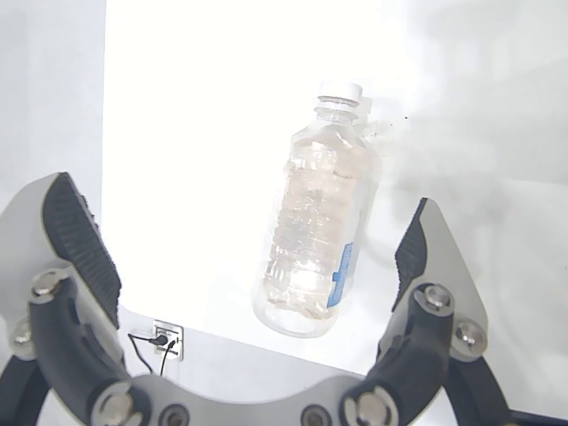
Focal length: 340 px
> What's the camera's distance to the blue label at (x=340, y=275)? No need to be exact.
about 24 centimeters
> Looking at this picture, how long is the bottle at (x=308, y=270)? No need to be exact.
about 22 centimeters
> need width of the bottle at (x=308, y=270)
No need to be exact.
about 7 centimeters
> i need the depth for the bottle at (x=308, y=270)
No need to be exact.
about 28 centimeters
